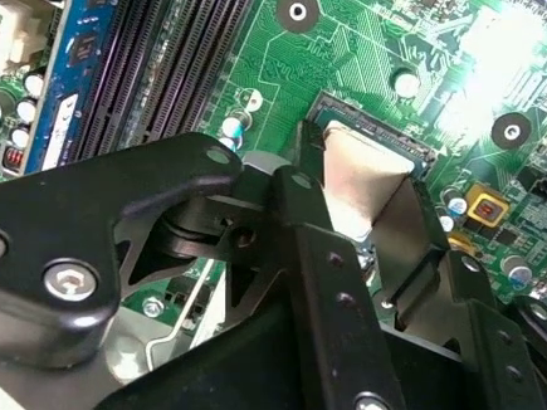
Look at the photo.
Is point (x=304, y=184) less than 0.05 meters out from the lens?
Answer:
no
Next, the distance between the cpu @ (x=359, y=180) and point (x=304, y=184). [m] Tell me briefly.
Answer:
Roughly 0.046 meters in a straight line.
Is point (x=517, y=332) nearer the camera than point (x=328, y=11), or is it the reverse? Tell me briefly.
Answer:
Going with point (x=517, y=332).
Looking at this photo, is point (x=83, y=369) farther from the camera than the cpu @ (x=359, y=180)?
Answer:
no
How much more depth does point (x=211, y=289) have than point (x=11, y=107), in m? Tell me briefly.
Answer:
Estimated 0.027 meters.
